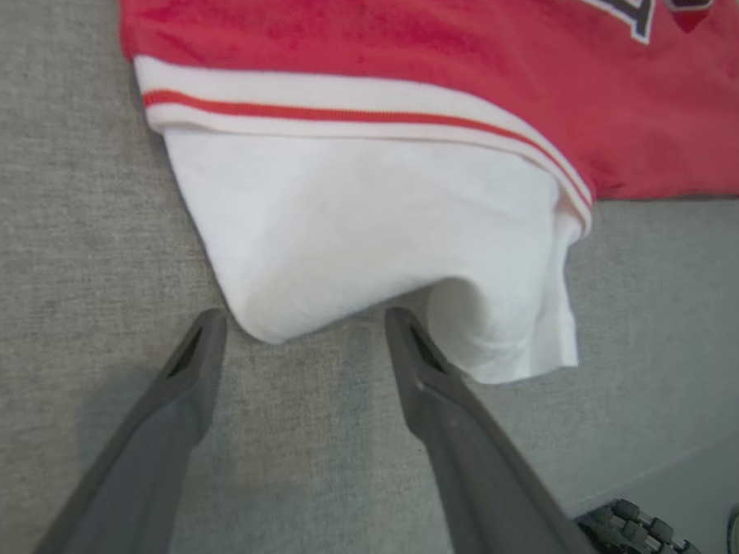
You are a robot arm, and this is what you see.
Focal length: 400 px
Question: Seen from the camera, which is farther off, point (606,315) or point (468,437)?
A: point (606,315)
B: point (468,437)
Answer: A

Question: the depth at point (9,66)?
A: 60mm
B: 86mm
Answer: B

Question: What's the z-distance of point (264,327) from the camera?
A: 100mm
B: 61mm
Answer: A

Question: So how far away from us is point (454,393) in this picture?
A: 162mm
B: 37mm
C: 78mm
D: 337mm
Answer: C

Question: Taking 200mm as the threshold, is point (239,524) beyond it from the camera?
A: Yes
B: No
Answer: B

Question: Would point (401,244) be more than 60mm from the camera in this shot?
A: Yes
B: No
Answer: A

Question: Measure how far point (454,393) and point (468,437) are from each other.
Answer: 9mm

